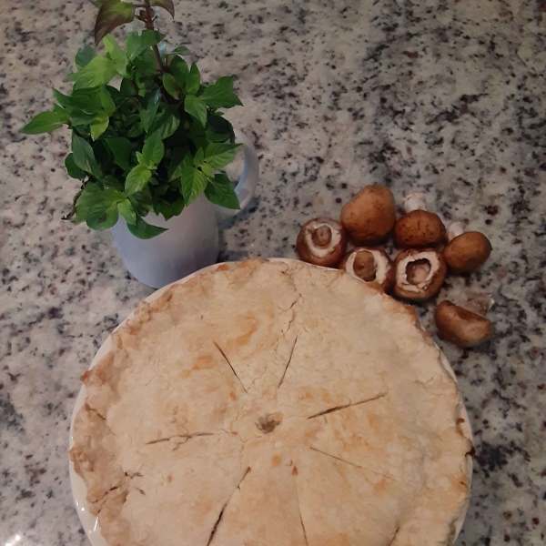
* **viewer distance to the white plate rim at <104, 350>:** 59 cm
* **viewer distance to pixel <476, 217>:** 69 cm
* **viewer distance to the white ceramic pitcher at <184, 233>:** 60 cm
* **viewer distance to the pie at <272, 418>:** 54 cm
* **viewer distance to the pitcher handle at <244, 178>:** 63 cm
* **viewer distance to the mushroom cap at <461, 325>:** 61 cm
